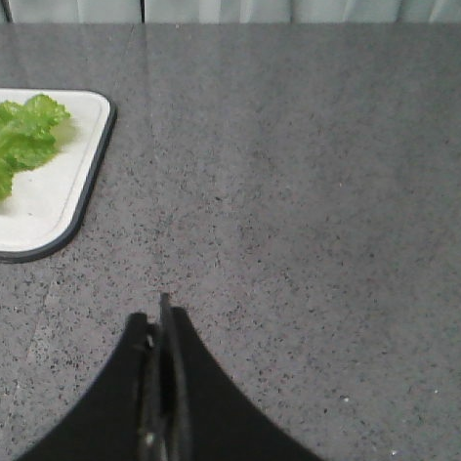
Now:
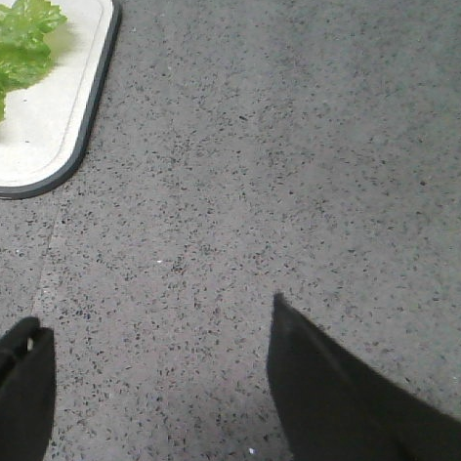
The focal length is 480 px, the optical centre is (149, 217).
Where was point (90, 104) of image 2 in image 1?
[86, 184]
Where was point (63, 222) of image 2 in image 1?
[58, 283]
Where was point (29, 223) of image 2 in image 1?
[28, 283]
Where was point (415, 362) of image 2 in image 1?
[369, 408]
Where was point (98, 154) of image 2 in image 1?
[92, 226]
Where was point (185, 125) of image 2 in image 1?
[168, 203]
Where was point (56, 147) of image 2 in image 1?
[55, 219]
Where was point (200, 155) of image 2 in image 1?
[181, 228]
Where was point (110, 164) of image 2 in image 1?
[102, 234]
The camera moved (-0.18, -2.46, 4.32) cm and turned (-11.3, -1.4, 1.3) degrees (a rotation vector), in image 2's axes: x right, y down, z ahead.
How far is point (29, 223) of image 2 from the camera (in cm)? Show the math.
Match in image 1: (28, 283)
Lens distortion: small
Corrected for the turn = (28, 283) rotated by (11.3, 1.4, -1.3) degrees = (42, 190)
Parallax in y = 190 − 223 = -33 px
Pixels from centre = 190 − 217 = -27 px
Depth = (focal length × move down − pixels from centre × move ahead) ÷ parallax = (480 × (-2.46) − (-27) × 4.32) ÷ (-33) = (-1180.8 − (-116.64)) ÷ (-33) = -1064.16 ÷ (-33) = 32.2 cm
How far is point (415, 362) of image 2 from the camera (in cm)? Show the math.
Match in image 1: (369, 408)
Lens distortion: small
Corrected for the turn = (369, 408) rotated by (11.3, 1.4, -1.3) degrees = (374, 302)
Parallax in y = 302 − 362 = -60 px
Pixels from centre = 302 − 217 = 85 px
Depth = (focal length × move down − pixels from centre × move ahead) ÷ parallax = (480 × (-2.46) − 85 × 4.32) ÷ (-60) = (-1180.8 − 367.2) ÷ (-60) = -1548 ÷ (-60) = 25.8 cm
